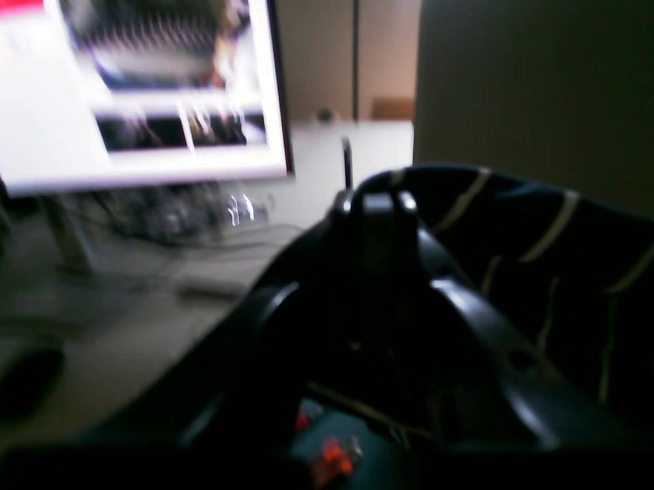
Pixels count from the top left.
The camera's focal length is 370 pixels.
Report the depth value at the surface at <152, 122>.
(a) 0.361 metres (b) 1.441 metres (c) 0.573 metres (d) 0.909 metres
(c) 0.573 metres
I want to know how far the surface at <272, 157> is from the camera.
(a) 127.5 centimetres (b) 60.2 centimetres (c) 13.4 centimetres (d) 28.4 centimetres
(b) 60.2 centimetres
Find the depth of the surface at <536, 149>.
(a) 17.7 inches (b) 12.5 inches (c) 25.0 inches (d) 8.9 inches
(c) 25.0 inches
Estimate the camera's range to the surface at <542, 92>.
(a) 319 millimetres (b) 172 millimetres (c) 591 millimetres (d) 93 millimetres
(c) 591 millimetres
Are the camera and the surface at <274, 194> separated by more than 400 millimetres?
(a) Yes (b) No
(a) Yes
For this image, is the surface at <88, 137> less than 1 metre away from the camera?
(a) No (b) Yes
(b) Yes
